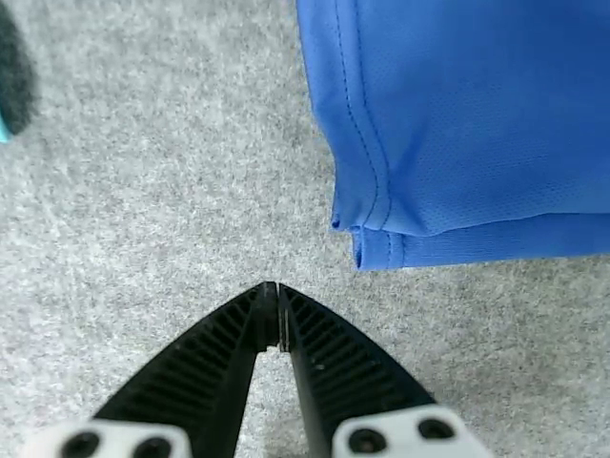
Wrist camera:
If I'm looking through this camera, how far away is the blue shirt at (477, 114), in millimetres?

153

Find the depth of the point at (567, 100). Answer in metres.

0.150

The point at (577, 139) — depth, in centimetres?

15.4

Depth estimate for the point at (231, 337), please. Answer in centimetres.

10.5

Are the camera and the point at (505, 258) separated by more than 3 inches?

yes

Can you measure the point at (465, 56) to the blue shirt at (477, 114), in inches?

0.8

